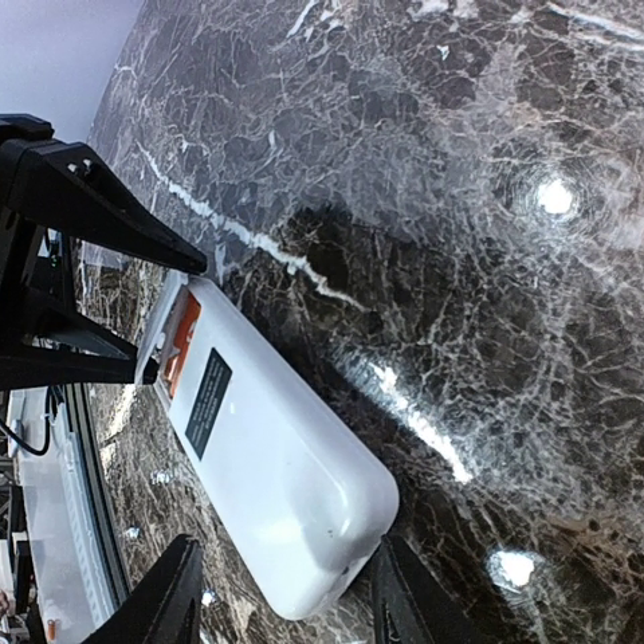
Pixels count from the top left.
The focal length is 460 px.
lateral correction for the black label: left
